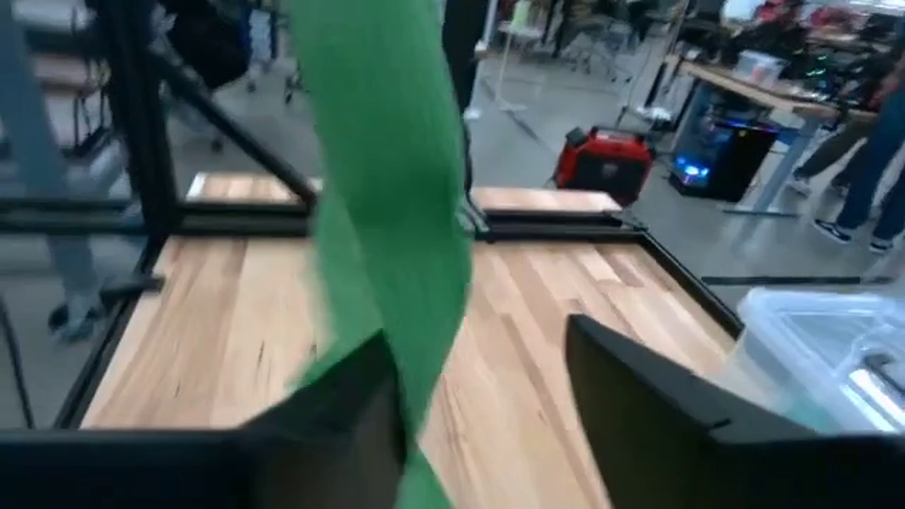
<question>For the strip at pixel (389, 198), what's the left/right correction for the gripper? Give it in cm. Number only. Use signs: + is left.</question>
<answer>2.2</answer>
